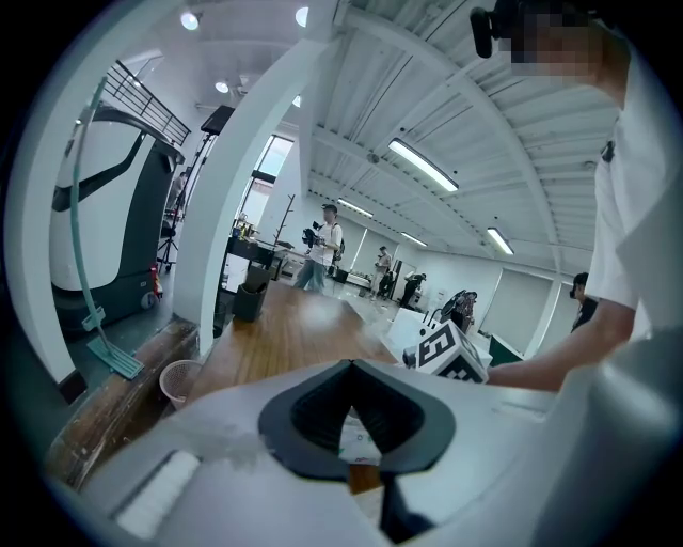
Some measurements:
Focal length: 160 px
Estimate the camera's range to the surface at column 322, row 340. Roughly 531 mm from the viewpoint.
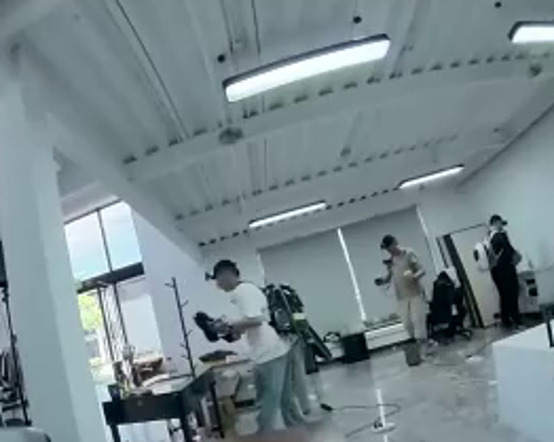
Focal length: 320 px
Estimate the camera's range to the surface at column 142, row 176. Roughly 2812 mm from the viewpoint.
